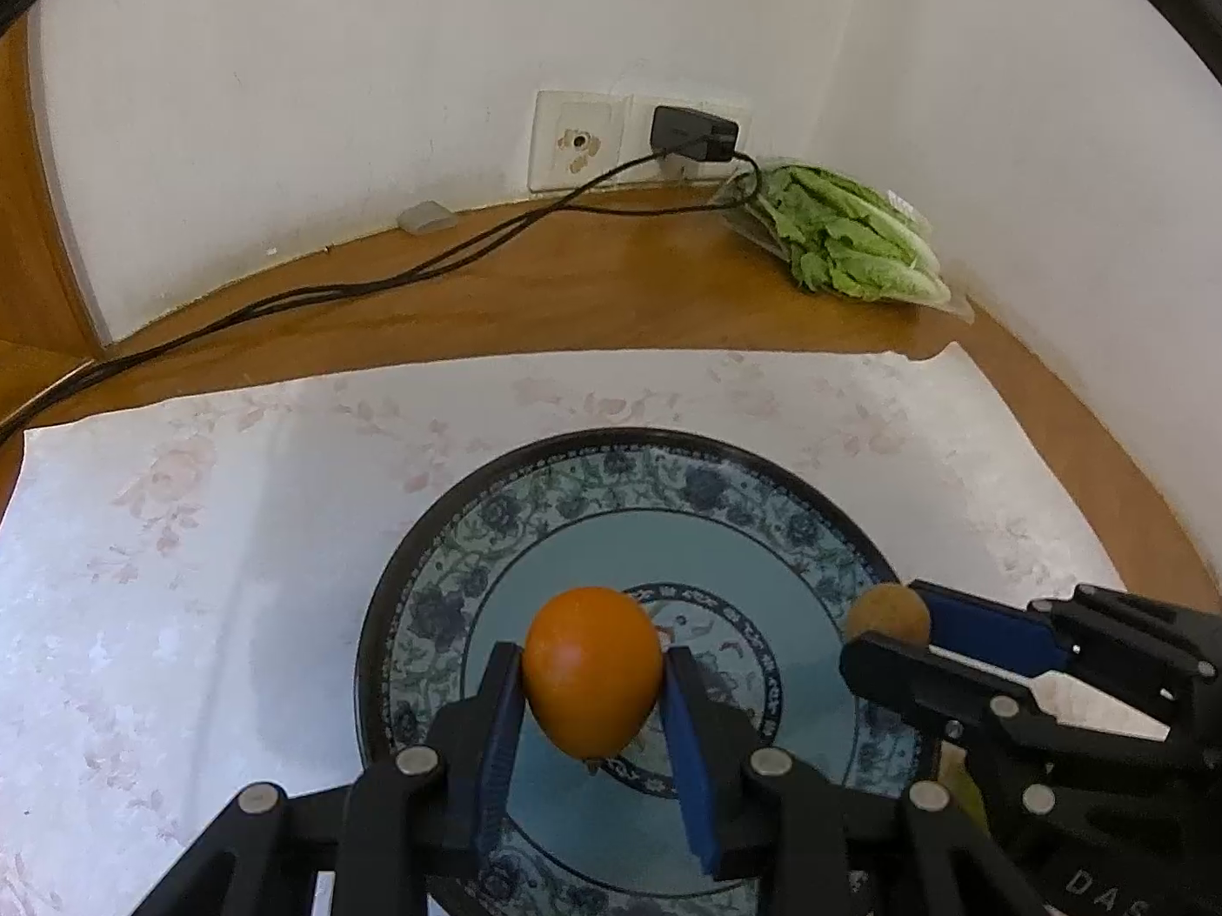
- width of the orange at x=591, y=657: 3cm
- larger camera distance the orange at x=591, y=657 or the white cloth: the white cloth
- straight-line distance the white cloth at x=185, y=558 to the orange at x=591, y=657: 15cm
